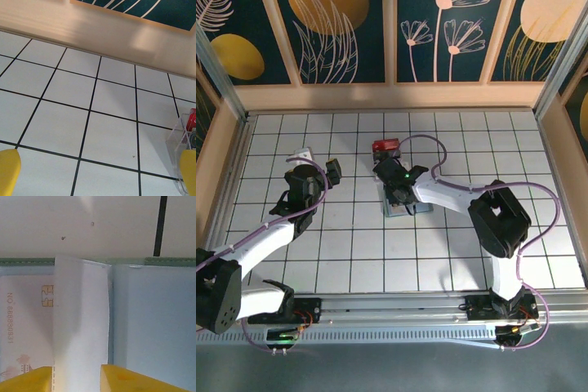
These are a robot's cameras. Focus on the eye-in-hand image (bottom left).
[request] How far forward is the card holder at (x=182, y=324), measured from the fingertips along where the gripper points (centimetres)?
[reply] roughly 4.2 centimetres
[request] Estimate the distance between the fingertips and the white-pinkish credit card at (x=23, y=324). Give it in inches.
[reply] roughly 1.9 inches
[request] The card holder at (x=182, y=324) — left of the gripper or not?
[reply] no
